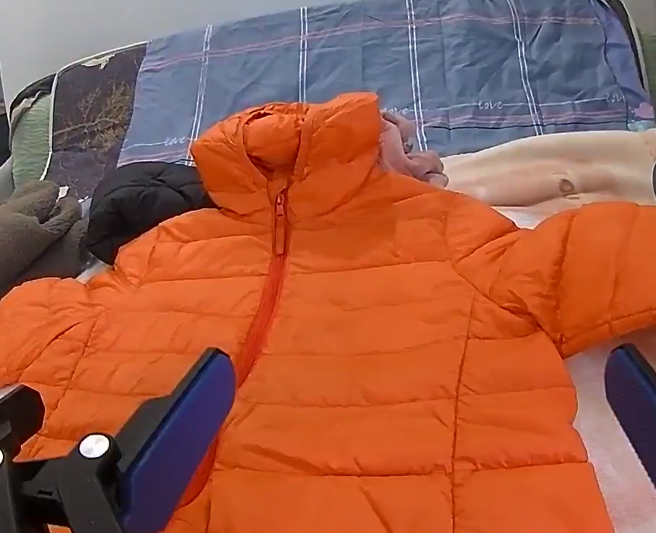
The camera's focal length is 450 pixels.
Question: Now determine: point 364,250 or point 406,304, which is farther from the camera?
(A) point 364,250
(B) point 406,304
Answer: (A)

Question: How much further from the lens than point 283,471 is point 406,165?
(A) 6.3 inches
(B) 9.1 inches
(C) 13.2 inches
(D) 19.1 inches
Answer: (B)

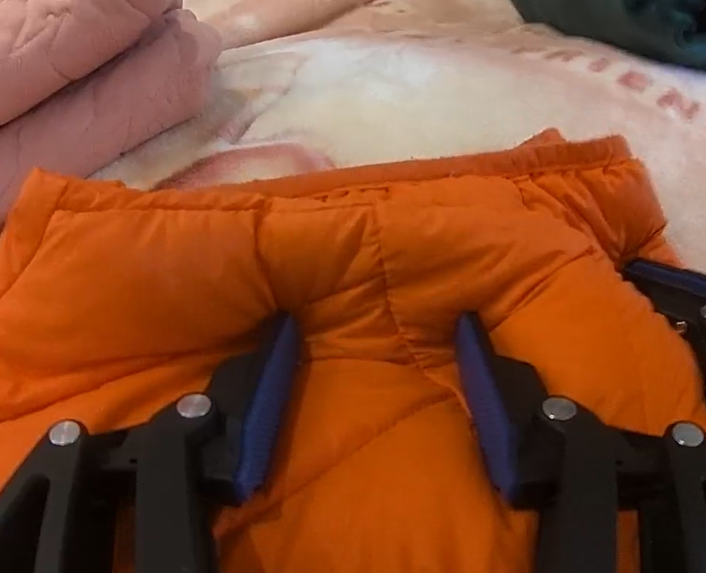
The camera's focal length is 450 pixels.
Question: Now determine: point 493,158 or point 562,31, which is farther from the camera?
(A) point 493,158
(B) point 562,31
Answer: (B)

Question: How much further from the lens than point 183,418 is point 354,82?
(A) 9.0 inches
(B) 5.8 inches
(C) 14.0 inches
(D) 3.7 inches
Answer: (B)

